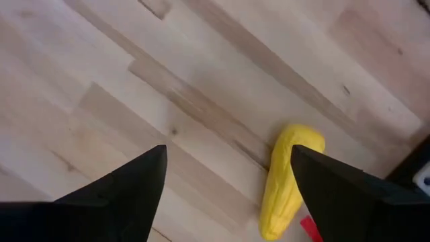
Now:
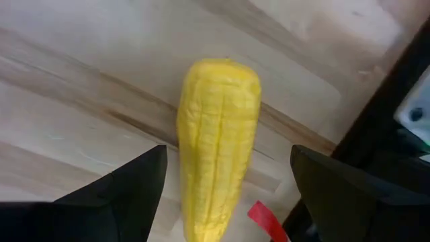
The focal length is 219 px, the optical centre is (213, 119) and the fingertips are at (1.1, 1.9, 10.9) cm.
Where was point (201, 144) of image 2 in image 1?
[289, 168]
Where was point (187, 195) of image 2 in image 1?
[271, 194]
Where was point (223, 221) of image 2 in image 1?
[288, 219]
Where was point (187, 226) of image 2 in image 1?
[264, 218]
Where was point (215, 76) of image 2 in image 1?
[302, 135]
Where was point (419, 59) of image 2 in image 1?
out of view
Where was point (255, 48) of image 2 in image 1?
[322, 121]
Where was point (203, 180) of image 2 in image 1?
[285, 188]
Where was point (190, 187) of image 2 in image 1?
[275, 191]
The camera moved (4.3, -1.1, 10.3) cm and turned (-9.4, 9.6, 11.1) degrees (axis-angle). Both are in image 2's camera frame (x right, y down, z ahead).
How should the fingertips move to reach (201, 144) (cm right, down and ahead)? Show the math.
Match in image 1: (289, 168)
Lens distortion: small
With the camera's turn undone = (289, 168) rotated by (9.4, -9.6, -11.1) degrees = (253, 119)
Disparity in x = 253 - 201 = 52 px
Pixels from centre = 253 - 213 = 40 px
Depth = (focal length · move right - pixels from centre · move ahead) / disparity = (219 · 4.3 - 40 · 10.3) / 52 = (941.7 - 412) / 52 = 529.7 / 52 = 10.2 cm
Right of the camera = (x - centre x) · depth / focal length = (201 - 213) · 10.2 / 219 = -0.6 cm
Down from the camera = (y - centre y) · depth / focal length = (144 - 119) · 10.2 / 219 = 1.2 cm
Offset = (right, down, depth) - fingertips = (-0.6, 1.2, 10.2) - (1.1, 1.9, 10.9) = (-1.7, -0.7, -0.7) cm
Between the fingers? yes
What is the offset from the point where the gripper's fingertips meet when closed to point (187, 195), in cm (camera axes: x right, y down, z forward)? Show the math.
Match in image 1: (271, 194)
Lens distortion: small
With the camera's turn undone = (271, 194) rotated by (9.4, -9.6, -11.1) degrees = (241, 146)
Disparity in x = 241 - 187 = 54 px
Pixels from centre = 241 - 213 = 28 px
Depth = (focal length · move right - pixels from centre · move ahead) / disparity = (219 · 4.3 - 28 · 10.3) / 54 = (941.7 - 288.4) / 54 = 653.3 / 54 = 12.1 cm
Right of the camera = (x - centre x) · depth / focal length = (187 - 213) · 12.1 / 219 = -1.4 cm
Down from the camera = (y - centre y) · depth / focal length = (195 - 119) · 12.1 / 219 = 4.2 cm
Offset = (right, down, depth) - fingertips = (-1.4, 4.2, 12.1) - (1.1, 1.9, 10.9) = (-2.5, 2.3, 1.2) cm
Between the fingers? no
